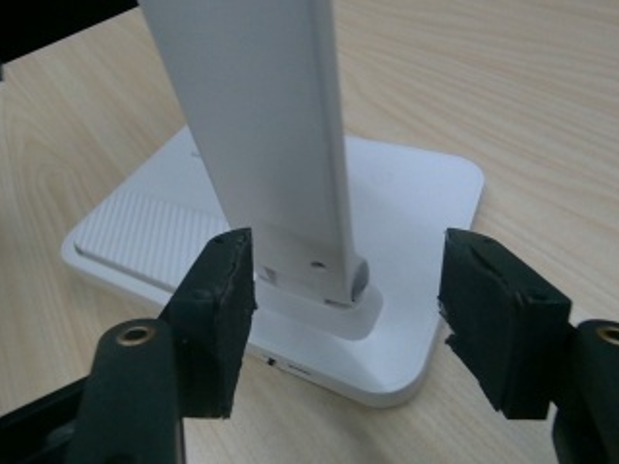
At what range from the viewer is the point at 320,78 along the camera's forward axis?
0.093 metres

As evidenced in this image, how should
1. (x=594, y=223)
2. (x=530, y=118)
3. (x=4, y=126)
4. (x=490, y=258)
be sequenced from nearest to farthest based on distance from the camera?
(x=490, y=258) → (x=594, y=223) → (x=530, y=118) → (x=4, y=126)

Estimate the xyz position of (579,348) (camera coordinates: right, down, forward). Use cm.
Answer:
(4.2, 1.8, 6.6)

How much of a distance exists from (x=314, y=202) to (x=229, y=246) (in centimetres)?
3.7

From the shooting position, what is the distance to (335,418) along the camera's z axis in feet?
0.474

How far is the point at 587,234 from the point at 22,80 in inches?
16.69

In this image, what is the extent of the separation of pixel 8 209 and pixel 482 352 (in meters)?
0.269

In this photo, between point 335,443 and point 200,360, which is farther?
point 335,443

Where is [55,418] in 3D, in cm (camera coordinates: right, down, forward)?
(-3.8, 2.8, 6.2)

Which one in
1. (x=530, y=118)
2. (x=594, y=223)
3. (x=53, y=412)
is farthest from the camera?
(x=530, y=118)

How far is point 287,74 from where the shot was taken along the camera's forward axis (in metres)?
0.095

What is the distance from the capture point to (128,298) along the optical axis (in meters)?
0.191

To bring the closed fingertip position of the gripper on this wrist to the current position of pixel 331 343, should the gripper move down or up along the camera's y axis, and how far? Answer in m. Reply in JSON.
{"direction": "down", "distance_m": 0.033}

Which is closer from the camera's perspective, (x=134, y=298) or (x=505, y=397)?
(x=505, y=397)

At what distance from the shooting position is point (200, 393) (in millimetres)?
73

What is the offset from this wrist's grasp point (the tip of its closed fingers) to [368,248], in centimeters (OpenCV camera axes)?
(1.5, 0.0, 6.1)

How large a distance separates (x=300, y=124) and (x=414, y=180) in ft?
0.337

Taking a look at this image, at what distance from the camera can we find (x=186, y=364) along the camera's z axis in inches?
2.81

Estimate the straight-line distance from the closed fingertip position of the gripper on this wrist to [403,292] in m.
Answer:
0.055

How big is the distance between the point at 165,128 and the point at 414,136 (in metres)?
0.159

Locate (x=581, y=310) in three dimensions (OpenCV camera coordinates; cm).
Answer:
(10.1, 2.9, 15.5)

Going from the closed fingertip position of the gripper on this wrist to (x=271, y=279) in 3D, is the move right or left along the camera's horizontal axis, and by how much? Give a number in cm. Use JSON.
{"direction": "left", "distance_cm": 2.4}

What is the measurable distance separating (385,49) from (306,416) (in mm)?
251

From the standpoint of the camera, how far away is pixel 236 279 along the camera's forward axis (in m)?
0.082

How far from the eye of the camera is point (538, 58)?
0.261 metres

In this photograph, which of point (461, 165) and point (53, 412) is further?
point (461, 165)

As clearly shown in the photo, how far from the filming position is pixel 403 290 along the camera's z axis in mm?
158
